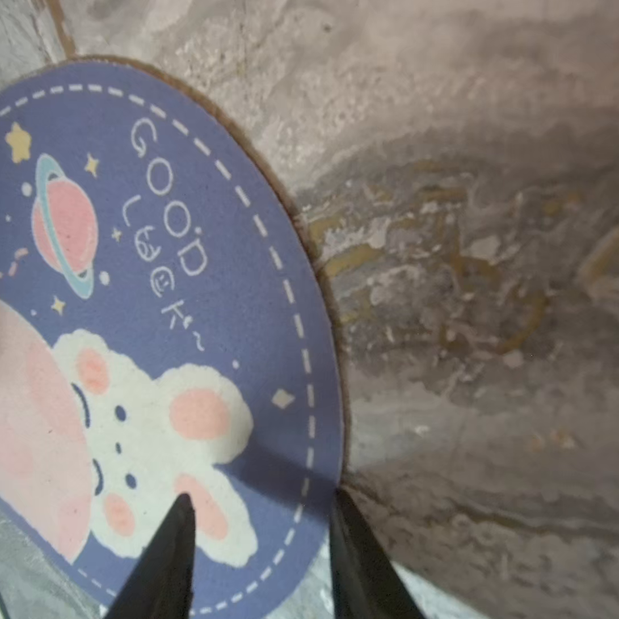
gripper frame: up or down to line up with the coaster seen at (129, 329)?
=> up
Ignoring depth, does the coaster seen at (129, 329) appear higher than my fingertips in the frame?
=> yes
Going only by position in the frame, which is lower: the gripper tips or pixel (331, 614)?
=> pixel (331, 614)
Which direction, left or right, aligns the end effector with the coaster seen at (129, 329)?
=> left
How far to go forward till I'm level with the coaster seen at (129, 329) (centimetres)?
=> 4.0
